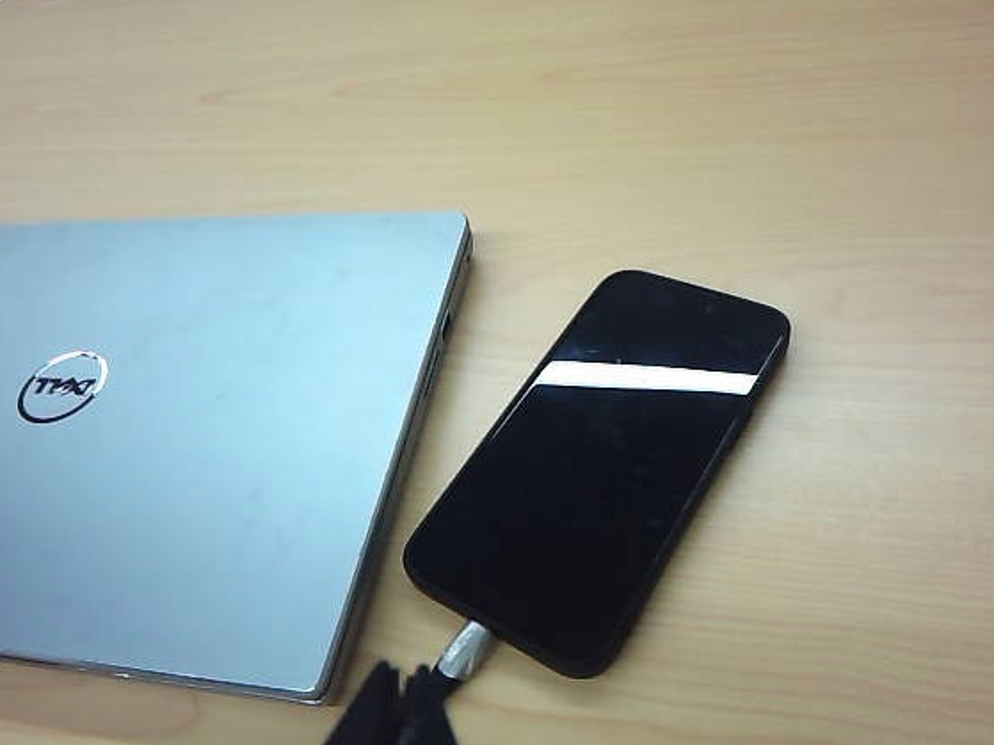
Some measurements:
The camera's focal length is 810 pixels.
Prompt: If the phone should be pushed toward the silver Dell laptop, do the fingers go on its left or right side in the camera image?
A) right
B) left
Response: A)

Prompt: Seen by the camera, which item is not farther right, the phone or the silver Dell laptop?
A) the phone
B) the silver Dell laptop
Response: B)

